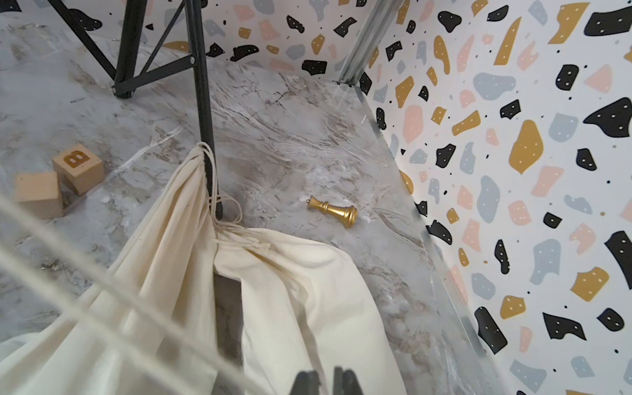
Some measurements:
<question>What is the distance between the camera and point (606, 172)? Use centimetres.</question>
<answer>Around 34.8 cm</answer>
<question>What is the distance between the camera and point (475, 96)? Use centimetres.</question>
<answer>Around 48.1 cm</answer>
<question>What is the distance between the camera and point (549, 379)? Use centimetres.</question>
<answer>Around 39.9 cm</answer>
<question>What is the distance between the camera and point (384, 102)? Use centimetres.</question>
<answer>Around 65.3 cm</answer>
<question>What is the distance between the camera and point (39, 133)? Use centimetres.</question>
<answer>Around 36.9 cm</answer>
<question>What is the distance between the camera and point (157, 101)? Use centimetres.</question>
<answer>Around 45.9 cm</answer>
